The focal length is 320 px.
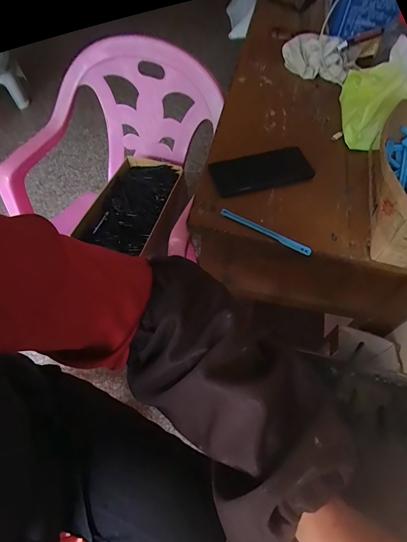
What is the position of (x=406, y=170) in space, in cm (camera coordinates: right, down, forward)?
(31.2, -15.5, 49.9)

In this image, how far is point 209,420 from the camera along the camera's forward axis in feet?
0.76

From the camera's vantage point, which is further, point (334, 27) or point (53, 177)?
point (53, 177)

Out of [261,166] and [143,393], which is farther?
[261,166]

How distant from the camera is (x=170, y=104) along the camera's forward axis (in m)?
0.69

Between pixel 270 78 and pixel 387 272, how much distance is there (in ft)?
1.49

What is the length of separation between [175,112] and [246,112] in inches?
7.32

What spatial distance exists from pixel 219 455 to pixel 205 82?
67.0 centimetres

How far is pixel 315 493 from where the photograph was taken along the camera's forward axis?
19.4 centimetres

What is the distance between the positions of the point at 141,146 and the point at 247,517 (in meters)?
0.86

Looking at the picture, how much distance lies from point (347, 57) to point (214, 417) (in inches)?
30.01

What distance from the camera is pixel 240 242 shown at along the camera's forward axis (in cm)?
50.0

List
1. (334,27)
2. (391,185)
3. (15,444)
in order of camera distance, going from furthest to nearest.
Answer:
(334,27) > (391,185) > (15,444)

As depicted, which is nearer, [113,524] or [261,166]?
[113,524]

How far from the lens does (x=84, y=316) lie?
23.9 cm

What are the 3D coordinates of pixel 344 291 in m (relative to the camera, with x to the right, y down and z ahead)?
(0.237, 0.034, 0.547)

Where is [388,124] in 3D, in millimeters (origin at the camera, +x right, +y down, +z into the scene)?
(292, -231, 511)

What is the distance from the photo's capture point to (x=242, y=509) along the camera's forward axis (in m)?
0.20

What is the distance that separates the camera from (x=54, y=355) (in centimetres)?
25.3

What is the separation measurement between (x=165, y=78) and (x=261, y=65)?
8.10 inches

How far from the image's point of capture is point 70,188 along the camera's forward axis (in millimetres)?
1317

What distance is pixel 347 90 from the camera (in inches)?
24.05

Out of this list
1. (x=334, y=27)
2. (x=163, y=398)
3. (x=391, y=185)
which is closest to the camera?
(x=163, y=398)
